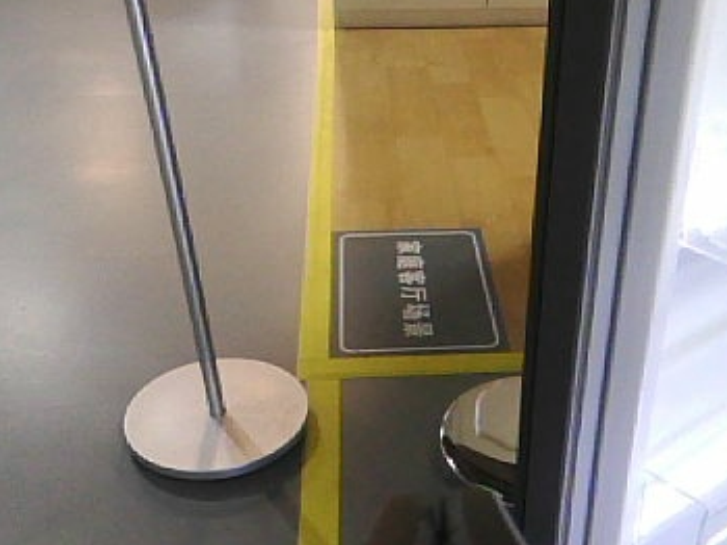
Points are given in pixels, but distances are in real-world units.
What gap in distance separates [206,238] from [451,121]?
0.80 meters

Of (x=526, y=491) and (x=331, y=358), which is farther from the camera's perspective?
(x=331, y=358)

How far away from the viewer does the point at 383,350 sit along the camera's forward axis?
174.3 centimetres

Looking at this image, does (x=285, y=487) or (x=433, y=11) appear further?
(x=433, y=11)

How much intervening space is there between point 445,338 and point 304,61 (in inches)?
59.26

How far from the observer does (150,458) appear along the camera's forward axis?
1.48 meters

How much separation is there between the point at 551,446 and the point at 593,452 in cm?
3.1

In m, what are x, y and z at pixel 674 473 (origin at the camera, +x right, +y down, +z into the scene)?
(0.246, 0.159, 0.797)

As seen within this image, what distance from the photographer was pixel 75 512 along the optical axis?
1434 millimetres

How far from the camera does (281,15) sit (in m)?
3.43

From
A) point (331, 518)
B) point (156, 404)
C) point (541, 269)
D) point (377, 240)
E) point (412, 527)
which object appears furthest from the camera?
point (377, 240)

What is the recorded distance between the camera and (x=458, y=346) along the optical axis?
1.75 metres

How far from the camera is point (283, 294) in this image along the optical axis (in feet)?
6.29

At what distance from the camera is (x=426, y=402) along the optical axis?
1.61m

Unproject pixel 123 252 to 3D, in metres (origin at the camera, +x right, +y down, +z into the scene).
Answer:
(-0.471, -0.038, 2.071)

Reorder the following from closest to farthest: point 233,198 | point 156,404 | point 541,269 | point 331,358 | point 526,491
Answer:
1. point 541,269
2. point 526,491
3. point 156,404
4. point 331,358
5. point 233,198

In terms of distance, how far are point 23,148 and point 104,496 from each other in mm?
1319

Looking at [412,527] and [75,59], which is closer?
[412,527]

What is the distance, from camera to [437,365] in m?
1.70

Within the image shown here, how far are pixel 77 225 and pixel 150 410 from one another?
730 mm

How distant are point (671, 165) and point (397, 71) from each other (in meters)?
2.40

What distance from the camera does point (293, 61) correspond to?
10.005ft

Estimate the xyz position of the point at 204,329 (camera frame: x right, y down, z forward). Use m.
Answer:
(-0.223, 0.081, 1.466)
